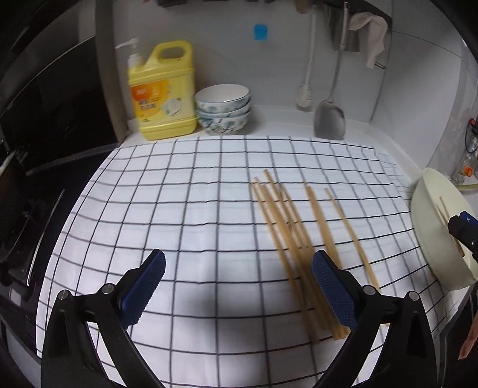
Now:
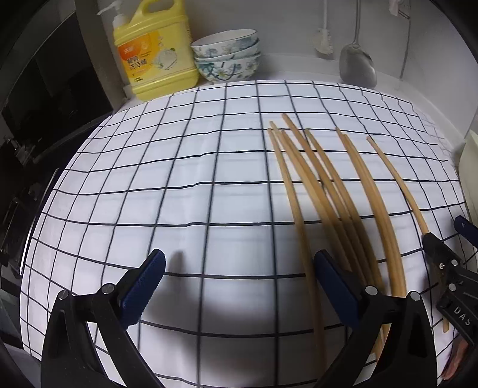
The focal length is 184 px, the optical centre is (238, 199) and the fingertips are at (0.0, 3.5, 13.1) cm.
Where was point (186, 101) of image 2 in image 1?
[189, 149]
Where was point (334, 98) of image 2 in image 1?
[306, 153]
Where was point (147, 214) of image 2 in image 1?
[171, 243]
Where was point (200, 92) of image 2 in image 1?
[200, 142]
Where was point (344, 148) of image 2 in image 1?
[308, 198]
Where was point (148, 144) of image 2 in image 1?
[161, 186]
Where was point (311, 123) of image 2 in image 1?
[285, 177]
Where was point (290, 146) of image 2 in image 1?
[268, 197]
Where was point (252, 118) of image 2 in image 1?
[241, 172]
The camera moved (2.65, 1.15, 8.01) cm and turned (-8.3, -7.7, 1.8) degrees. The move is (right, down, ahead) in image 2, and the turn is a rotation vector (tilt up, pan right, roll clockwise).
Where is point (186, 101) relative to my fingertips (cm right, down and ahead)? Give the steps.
In image 1: (189, 149)
Lens distortion: too large to triangulate
Depth ≈ 24.7 cm
Right of the camera ≈ -8.1 cm
Down from the camera ≈ -15.3 cm
Offset = (right, down, depth) - fingertips = (-8.1, -15.3, 24.7) - (0.0, 3.5, 13.1) = (-8.1, -18.8, 11.6) cm
Is that point where the fingertips would close? no
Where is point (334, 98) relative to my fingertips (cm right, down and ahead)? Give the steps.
In image 1: (306, 153)
Lens distortion: too large to triangulate
Depth ≈ 22.4 cm
Right of the camera ≈ 14.7 cm
Down from the camera ≈ -15.6 cm
Offset = (right, down, depth) - fingertips = (14.7, -15.6, 22.4) - (0.0, 3.5, 13.1) = (14.7, -19.1, 9.3) cm
Is that point where the fingertips would close? no
